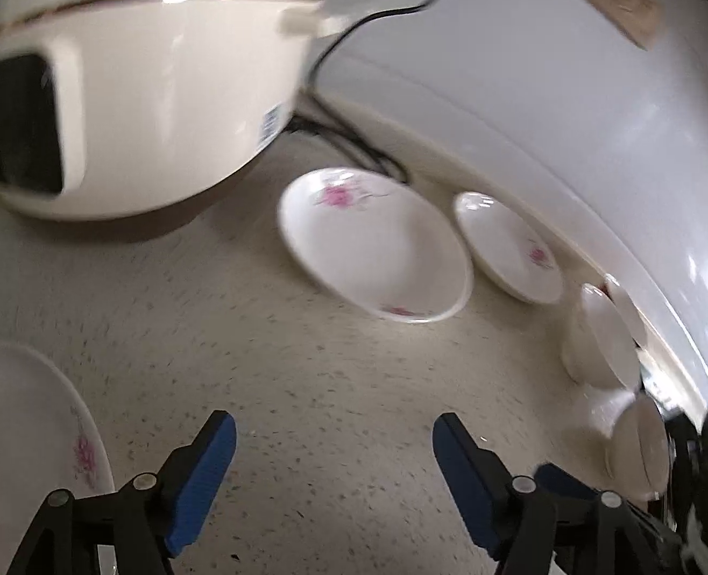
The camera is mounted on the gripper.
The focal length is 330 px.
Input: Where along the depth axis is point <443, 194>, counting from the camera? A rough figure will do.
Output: approximately 36 cm
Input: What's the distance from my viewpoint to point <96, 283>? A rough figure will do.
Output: approximately 17 cm
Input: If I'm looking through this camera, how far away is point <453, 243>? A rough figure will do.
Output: approximately 26 cm
